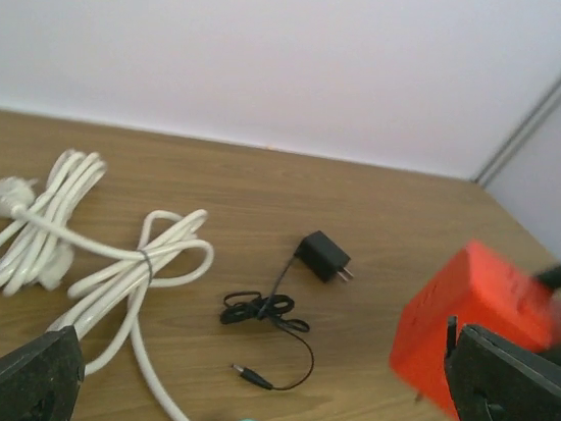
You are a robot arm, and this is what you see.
Judge whether the spot at pixel (131, 181) lies more than 20 centimeters away from the camera.

Yes.

Let me know the depth of the spot at pixel (303, 233).

The depth is 48.7 centimeters.

How far away does the spot at pixel (541, 273) sit from the point where this was shot?

Somewhere near 21.6 centimeters.

Measure the straight-line distance from the spot at pixel (364, 350) to the spot at pixel (92, 366).

I get 24.4 centimeters.

distance from camera to the spot at pixel (364, 350)?

Approximately 38.6 centimeters.

Could you work out the distance between the spot at pixel (165, 127) and the spot at pixel (131, 181)?

15.4 centimeters

how far between the spot at pixel (541, 273) and the spot at pixel (152, 42)

roughly 46.0 centimeters

